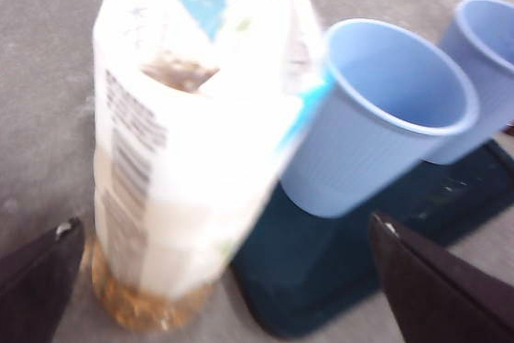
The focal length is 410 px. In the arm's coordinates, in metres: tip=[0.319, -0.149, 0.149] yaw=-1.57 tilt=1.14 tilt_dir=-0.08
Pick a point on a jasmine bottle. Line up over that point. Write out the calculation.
Jasmine bottle: at (194, 136)
Going straight down, the gripper lands at: (231, 227)
Offset right in the picture ≈ -0.016 m
Offset up in the picture ≈ 0.001 m
Picture right, in the arm's axes = (cos(yaw), sin(yaw)) = (cos(-1.57), sin(-1.57)) = (0.001, -1.000)
Picture up, in the arm's axes = (-sin(yaw), cos(yaw)) = (1.000, 0.001)
Move = offset right · picture right + offset up · picture up = -0.016 · (0.001, -1.000) + 0.001 · (1.000, 0.001) = (0.001, 0.016) m
Goal = tip + move = (0.319, -0.149) + (0.001, 0.016) = (0.320, -0.133) m
Distance to move = √(0.001² + 0.016²) = 0.016 m
Lined up before moving (within 0.02 m)? 0.016 < 0.02, so yes
